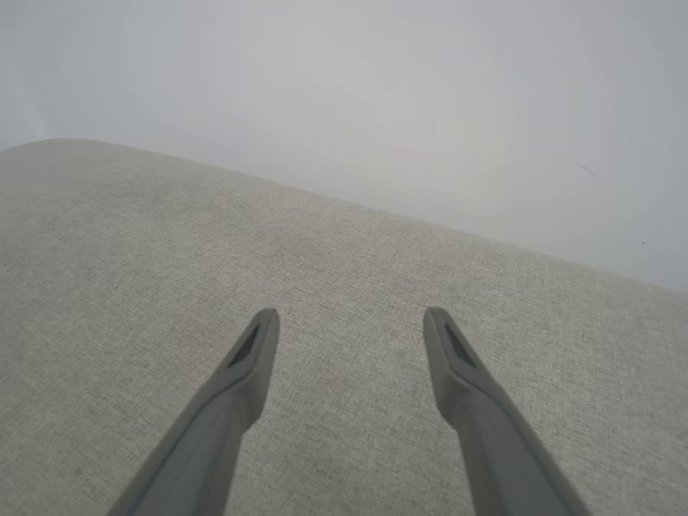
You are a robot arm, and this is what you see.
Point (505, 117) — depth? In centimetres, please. approx. 36.9 centimetres
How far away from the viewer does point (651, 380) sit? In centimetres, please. approx. 19.1 centimetres
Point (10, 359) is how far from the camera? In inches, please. approx. 7.6 inches
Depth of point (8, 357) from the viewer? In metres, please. approx. 0.193 metres
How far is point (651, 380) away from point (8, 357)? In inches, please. approx. 14.1 inches
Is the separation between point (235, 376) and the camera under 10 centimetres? yes
